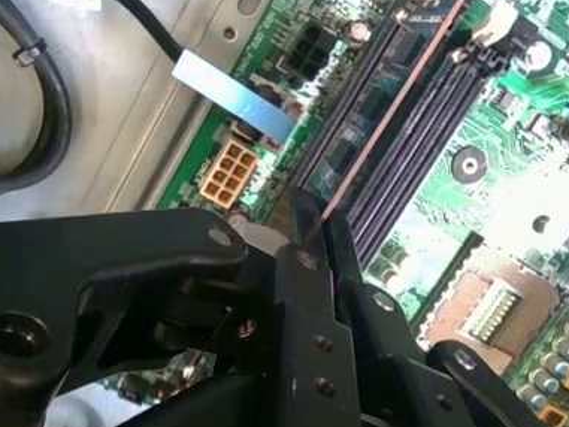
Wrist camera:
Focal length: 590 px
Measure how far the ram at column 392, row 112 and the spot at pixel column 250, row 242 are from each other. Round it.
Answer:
0.07 meters
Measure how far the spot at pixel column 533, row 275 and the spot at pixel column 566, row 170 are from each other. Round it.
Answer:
0.04 meters
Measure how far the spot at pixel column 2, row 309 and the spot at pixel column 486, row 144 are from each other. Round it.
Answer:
0.16 meters
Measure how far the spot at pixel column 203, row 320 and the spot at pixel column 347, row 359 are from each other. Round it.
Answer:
0.03 meters
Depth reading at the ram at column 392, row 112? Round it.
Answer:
0.17 meters
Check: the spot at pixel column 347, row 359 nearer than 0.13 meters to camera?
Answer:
yes
